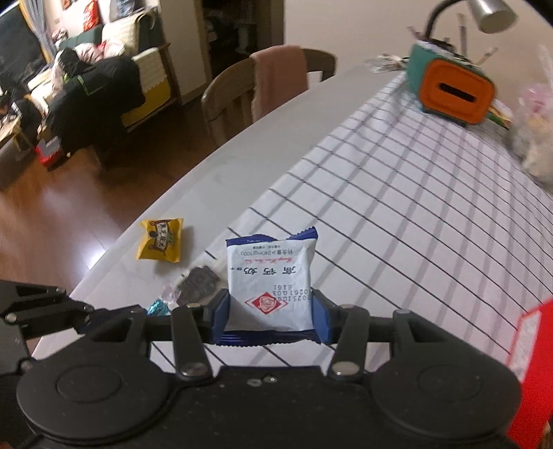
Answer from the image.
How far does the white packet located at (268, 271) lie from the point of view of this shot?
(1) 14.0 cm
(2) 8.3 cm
(1)
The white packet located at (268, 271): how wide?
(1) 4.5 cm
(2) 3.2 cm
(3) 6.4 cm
(1)
